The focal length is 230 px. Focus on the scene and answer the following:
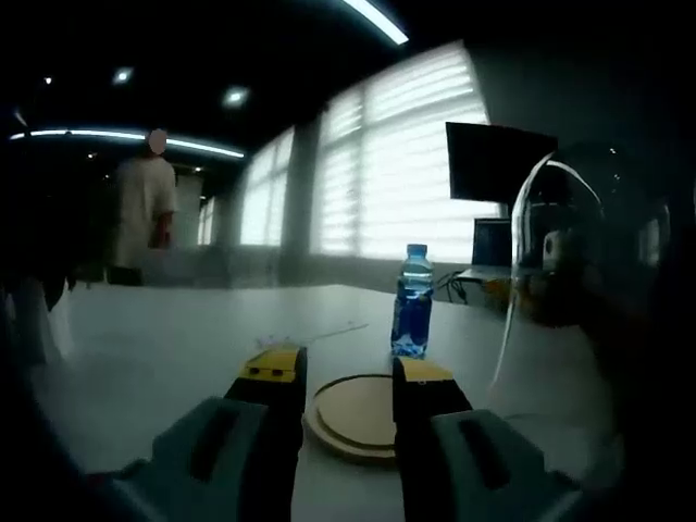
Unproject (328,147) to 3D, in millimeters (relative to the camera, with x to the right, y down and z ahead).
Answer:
(-285, -1173, 2365)

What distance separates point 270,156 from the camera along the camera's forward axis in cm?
354.4

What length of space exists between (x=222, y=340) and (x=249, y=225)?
3914 mm

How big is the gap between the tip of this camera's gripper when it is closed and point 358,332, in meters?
0.43

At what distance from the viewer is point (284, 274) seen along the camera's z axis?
9.157 ft

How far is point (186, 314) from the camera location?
0.48 m

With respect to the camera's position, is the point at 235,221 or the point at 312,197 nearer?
the point at 312,197

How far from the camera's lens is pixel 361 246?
1915 mm

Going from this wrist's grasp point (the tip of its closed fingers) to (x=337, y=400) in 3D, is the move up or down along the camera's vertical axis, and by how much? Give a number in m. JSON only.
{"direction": "down", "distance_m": 0.125}

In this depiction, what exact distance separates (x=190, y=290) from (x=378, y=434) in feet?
3.04

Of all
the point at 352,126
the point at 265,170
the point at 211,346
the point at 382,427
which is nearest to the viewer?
the point at 382,427

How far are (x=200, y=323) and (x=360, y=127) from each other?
7.096 ft

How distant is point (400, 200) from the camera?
166.8 cm

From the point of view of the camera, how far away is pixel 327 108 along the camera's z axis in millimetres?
2470

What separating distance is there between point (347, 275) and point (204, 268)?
1.29m

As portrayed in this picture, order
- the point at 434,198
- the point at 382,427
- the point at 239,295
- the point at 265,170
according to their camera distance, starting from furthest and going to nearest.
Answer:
the point at 265,170 → the point at 434,198 → the point at 239,295 → the point at 382,427

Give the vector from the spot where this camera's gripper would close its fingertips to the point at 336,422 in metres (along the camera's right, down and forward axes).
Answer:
(-0.016, 0.125, 0.065)

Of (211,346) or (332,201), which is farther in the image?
(332,201)

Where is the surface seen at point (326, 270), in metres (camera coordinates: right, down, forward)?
(-0.269, 0.170, 2.215)

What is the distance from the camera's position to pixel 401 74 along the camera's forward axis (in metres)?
1.67

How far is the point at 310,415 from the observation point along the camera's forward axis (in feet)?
0.66

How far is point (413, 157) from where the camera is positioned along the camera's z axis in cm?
159.3

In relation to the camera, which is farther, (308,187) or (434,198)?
(308,187)

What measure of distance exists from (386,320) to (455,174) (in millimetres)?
673

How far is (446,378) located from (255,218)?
406.2cm

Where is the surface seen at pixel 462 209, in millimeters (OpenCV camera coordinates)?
(683, -273, 1319)

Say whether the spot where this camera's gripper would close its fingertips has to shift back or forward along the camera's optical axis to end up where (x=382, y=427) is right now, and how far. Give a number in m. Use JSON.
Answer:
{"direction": "forward", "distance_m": 0.058}
